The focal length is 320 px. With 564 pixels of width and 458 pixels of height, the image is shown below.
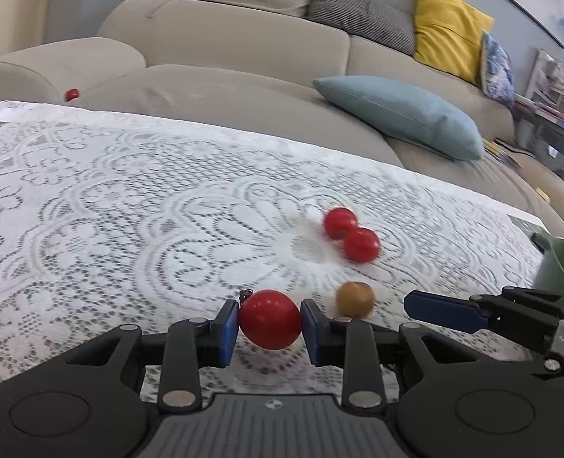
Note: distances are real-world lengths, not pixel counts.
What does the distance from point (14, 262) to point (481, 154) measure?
32.43 inches

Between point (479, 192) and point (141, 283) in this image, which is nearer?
point (141, 283)

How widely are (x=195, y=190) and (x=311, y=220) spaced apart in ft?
0.374

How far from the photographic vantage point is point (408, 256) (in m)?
0.287

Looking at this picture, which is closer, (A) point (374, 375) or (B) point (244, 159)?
(A) point (374, 375)

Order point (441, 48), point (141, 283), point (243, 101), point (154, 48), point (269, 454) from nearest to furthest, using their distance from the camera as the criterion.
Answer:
point (269, 454) < point (141, 283) < point (243, 101) < point (154, 48) < point (441, 48)

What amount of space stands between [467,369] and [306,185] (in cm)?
30.8

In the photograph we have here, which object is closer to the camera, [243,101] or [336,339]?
[336,339]

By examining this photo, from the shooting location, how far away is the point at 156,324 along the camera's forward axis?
0.164 meters

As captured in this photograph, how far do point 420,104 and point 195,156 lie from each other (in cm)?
57.8

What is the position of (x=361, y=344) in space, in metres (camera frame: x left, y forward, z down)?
(-0.023, 0.085, 0.033)

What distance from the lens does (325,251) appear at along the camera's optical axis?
0.860 ft

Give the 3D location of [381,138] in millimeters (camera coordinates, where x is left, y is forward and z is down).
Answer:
(-236, 703, -213)

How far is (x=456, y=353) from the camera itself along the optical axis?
0.248ft

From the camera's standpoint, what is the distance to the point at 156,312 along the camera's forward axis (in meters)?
0.171

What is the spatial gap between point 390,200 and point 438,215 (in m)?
0.078

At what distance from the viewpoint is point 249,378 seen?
0.153 metres

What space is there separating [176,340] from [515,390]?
9.3cm

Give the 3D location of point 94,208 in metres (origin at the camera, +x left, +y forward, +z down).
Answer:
(0.156, 0.231, -0.018)

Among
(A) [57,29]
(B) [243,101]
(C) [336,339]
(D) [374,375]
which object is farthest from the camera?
(A) [57,29]

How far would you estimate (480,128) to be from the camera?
1.236 meters

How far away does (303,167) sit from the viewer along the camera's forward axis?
1.324 ft

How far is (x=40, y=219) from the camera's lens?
20.2 cm
